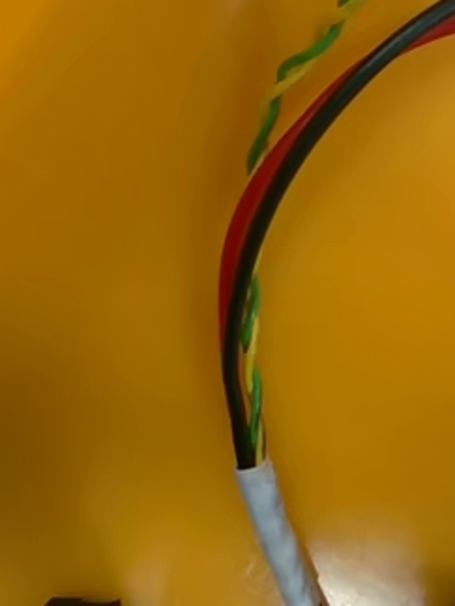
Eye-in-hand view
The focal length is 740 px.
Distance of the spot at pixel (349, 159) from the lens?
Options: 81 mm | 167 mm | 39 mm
81 mm
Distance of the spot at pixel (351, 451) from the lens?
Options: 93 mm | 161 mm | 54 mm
93 mm
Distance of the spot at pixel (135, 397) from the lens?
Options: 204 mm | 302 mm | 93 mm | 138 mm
93 mm
